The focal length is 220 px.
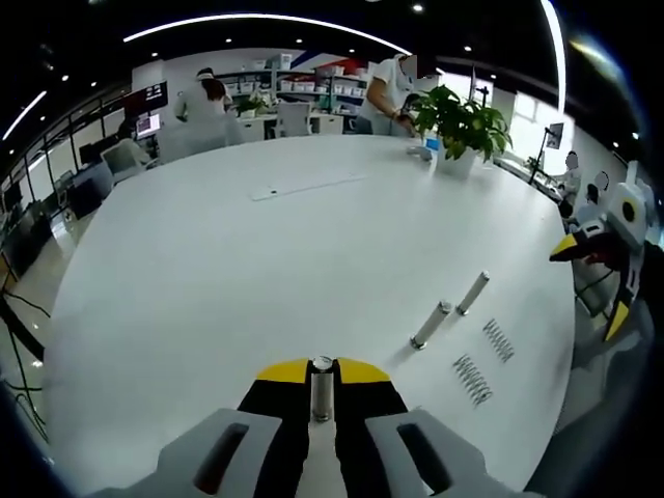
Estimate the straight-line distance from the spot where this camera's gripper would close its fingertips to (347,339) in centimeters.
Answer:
7.4

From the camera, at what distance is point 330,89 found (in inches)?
126.12

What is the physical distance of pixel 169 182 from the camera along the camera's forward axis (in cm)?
48.3

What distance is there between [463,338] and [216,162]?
768 millimetres

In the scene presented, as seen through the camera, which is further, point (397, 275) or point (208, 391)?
point (397, 275)

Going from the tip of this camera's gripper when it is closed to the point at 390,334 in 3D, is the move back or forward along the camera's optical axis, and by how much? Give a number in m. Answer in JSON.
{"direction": "forward", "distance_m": 0.077}

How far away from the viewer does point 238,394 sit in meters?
0.138

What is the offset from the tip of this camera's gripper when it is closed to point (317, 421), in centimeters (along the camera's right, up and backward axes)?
(-1.0, -6.2, -1.3)

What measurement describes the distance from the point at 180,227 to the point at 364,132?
4.484ft

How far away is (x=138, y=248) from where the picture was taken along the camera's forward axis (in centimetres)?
26.0

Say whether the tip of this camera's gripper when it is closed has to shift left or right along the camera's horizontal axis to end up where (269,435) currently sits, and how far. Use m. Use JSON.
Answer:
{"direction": "left", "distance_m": 0.020}

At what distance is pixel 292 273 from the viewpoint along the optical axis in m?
0.246

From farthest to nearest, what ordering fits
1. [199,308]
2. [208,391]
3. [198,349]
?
[199,308] > [198,349] > [208,391]

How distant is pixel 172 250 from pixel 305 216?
0.215 metres

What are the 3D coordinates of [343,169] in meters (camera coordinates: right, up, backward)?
(0.044, 0.236, -0.548)

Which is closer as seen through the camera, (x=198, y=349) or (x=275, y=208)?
(x=198, y=349)

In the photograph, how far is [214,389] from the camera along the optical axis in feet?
0.450

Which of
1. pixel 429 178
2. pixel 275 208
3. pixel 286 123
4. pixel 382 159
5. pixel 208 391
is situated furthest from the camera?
pixel 286 123

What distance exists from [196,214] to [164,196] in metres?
0.187

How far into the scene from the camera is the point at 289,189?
42.7 cm

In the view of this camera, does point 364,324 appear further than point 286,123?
No

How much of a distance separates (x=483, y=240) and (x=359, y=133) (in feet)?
4.264

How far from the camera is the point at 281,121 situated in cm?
212.5

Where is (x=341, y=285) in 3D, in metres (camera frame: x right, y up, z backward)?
(0.016, -0.030, -0.237)

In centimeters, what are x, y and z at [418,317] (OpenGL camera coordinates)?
(9.5, -6.2, -20.7)

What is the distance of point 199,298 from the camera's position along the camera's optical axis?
0.206 meters

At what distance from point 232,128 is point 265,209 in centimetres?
92.6
